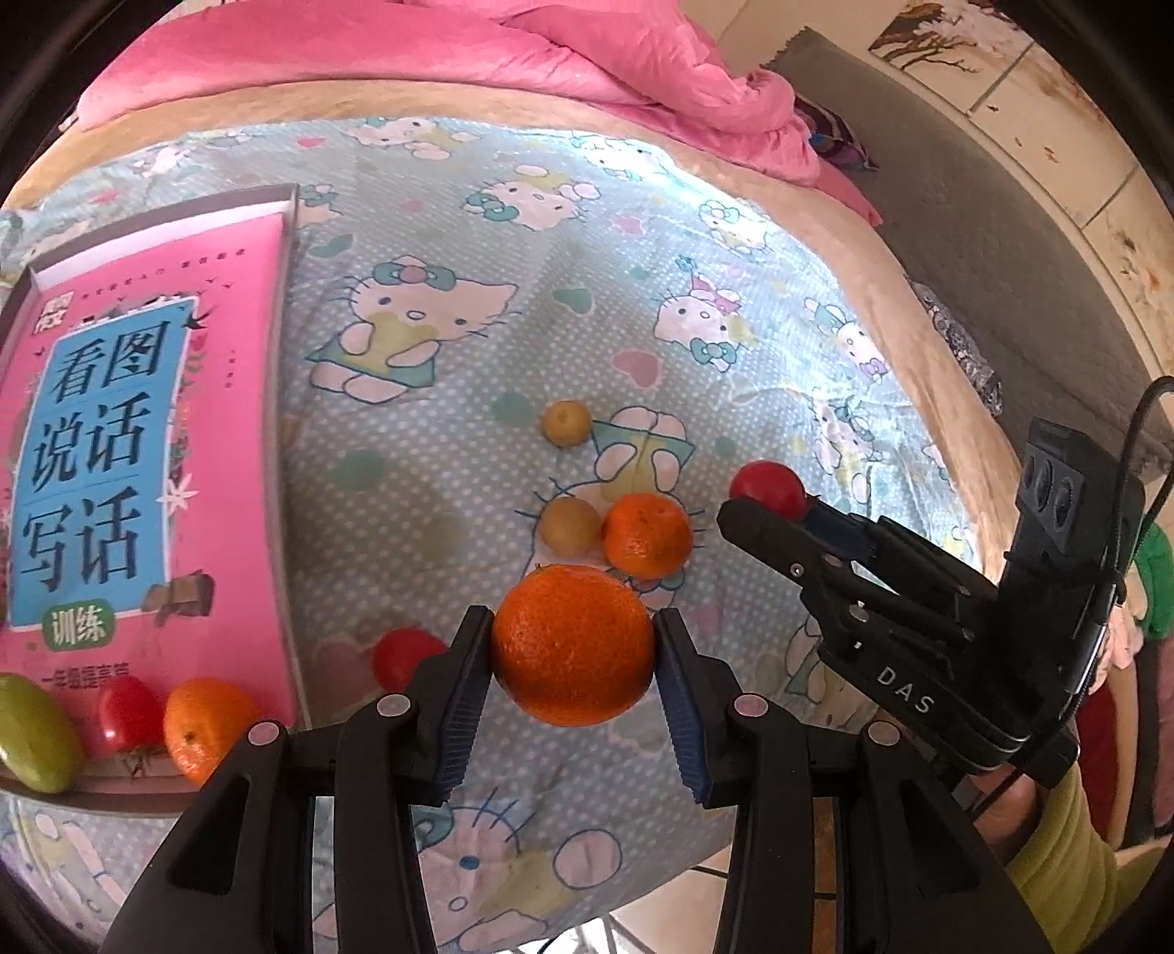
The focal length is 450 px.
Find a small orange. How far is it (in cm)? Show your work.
Position in the image: (572, 634)
Edge pixels: (491, 645), (654, 645)
Apparent span = 654 - 491 = 163 px
Real span ≈ 3.9 cm
Depth = focal length * real span / apparent span = 450 * 3.9 / 163 = 10.8 cm
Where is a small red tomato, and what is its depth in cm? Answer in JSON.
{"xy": [397, 654], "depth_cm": 14.2}
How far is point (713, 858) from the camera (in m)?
0.164
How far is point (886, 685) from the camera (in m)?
0.098
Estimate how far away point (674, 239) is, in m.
0.353
